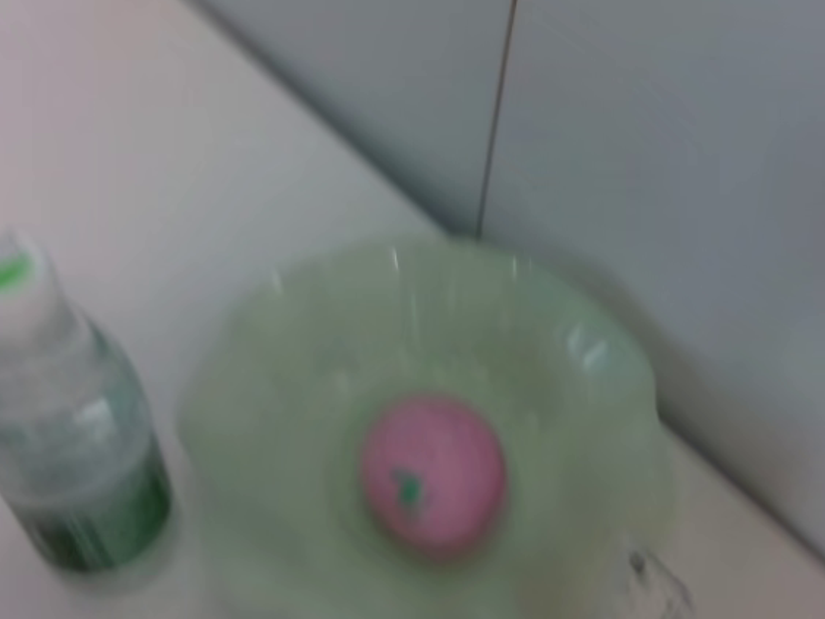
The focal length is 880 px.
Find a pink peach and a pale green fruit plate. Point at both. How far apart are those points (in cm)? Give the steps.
Pink peach: at (432, 471), depth ≈ 38.0 cm
Pale green fruit plate: at (585, 376), depth ≈ 43.2 cm
Offset across the image ≈ 8.3 cm
Depth offset = 43.2 - 38.0 = 5.2 cm
Total distance = sqrt(offset across the image^2 + depth offset^2) = sqrt(8.3^2 + 5.2^2) = 9.8 cm
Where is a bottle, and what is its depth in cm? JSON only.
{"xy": [59, 435], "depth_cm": 30.3}
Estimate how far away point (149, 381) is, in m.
0.455
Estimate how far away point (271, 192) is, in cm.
54.2
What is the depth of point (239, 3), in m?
0.618
